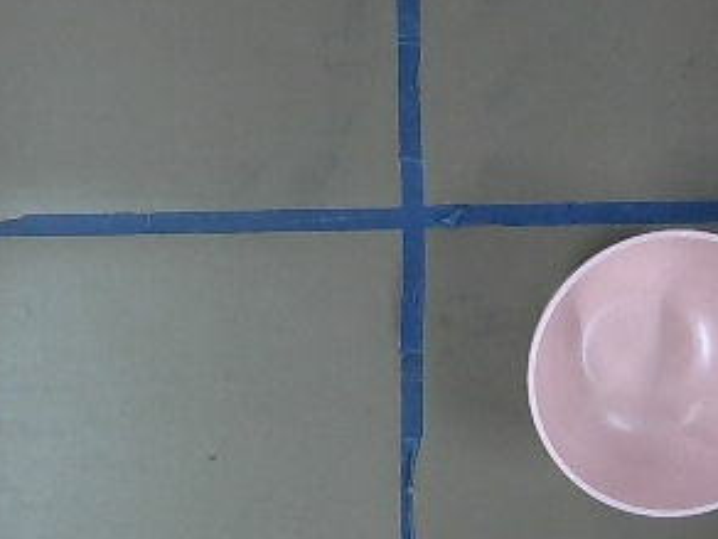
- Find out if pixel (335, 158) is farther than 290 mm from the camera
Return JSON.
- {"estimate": true}
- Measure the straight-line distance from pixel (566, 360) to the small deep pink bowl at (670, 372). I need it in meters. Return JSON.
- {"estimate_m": 0.049}
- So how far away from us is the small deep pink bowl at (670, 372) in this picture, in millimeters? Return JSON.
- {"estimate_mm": 524}
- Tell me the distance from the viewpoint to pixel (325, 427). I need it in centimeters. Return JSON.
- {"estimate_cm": 52.6}
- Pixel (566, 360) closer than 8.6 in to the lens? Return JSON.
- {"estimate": false}
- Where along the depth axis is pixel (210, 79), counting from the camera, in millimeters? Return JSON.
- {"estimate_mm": 504}
